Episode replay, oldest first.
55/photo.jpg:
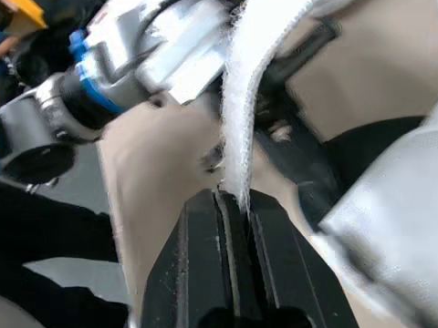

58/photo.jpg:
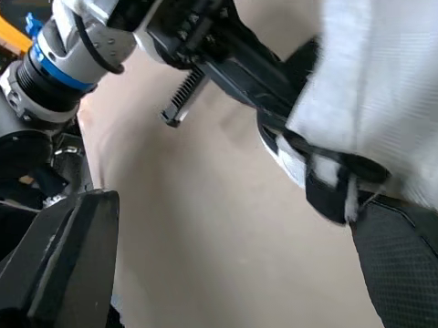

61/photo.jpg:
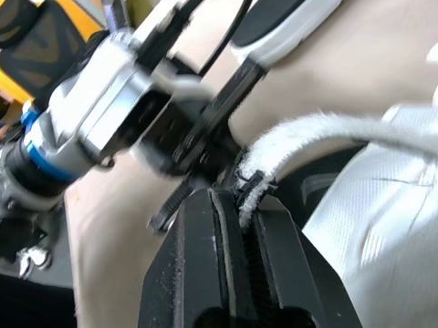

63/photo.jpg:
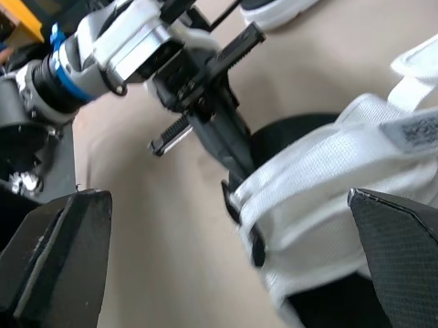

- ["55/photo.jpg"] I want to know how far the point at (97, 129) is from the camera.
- ~31.2 centimeters
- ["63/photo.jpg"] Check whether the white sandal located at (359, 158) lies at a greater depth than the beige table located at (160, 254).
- no
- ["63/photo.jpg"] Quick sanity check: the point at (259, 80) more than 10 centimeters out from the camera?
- yes
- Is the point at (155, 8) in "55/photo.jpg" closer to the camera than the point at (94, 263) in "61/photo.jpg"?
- yes
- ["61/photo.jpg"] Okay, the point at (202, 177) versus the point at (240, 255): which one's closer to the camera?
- the point at (240, 255)
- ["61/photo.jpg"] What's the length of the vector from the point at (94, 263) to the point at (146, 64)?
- ~23.3 centimeters
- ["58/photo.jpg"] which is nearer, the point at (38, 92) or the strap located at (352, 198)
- the strap located at (352, 198)
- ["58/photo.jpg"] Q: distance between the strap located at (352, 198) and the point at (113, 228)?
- ~6.0 centimeters
